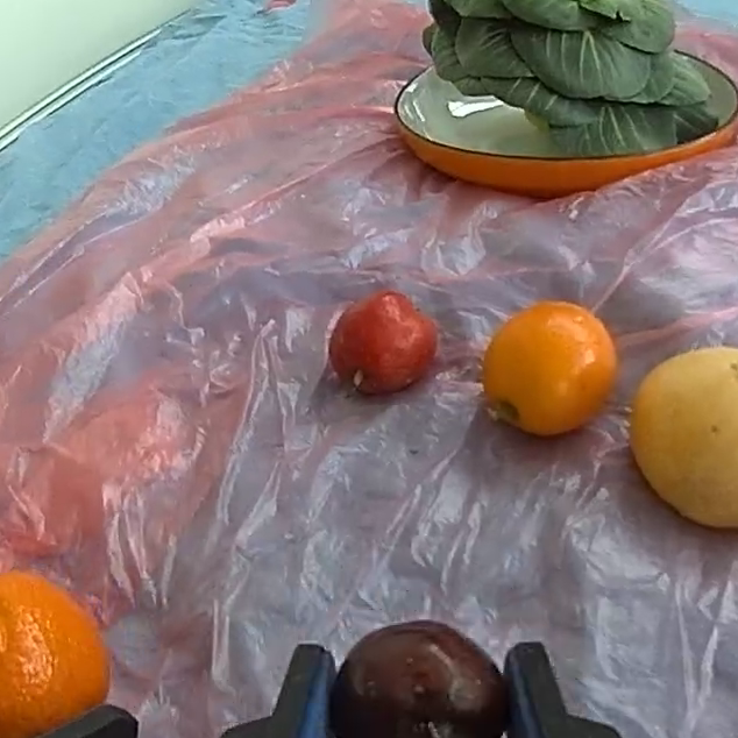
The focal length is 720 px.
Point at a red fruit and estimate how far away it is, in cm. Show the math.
Position in the image: (384, 342)
Edge pixels: (331, 370), (432, 320)
Size in pixels = sqrt((432 - 331)^2 + (370 - 320)^2) = 113 px
True size: about 3.6 cm
Depth = focal length * true size / size in pixels = 720 * 3.6 / 113 = 22.9 cm
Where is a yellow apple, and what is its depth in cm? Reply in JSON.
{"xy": [717, 435], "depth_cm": 17.1}
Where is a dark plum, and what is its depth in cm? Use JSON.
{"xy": [421, 699], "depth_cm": 10.5}
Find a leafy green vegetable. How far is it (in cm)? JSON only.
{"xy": [560, 37], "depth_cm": 26.3}
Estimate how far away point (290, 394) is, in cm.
23.1
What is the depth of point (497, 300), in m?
0.24
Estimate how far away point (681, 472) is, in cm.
17.8
